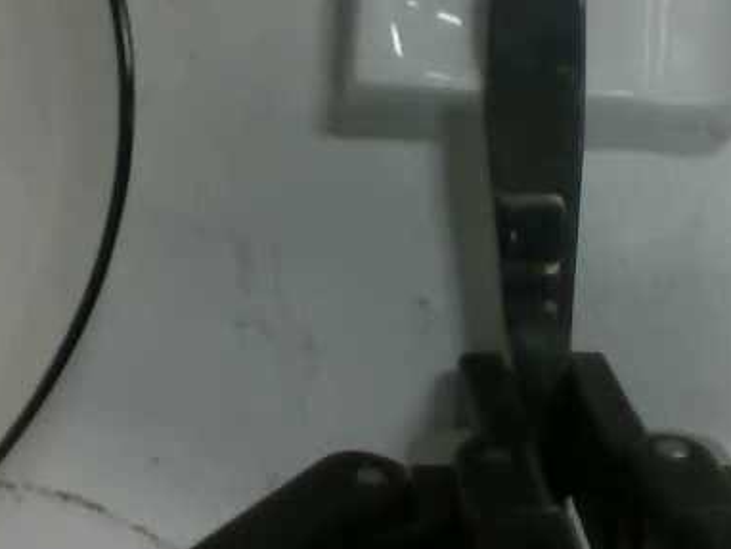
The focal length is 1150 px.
distance camera to the point at 529,4 (cm): 18.9
the point at 351,285 camera range (cm): 20.3
camera depth of the knife near 536,62 (cm): 19.0
camera depth of the point at 324,60 (cm): 20.6
range to the point at 676,456 (cm): 13.8
depth of the point at 695,150 (cm): 20.5
depth reading for the point at 643,341 (cm): 20.3
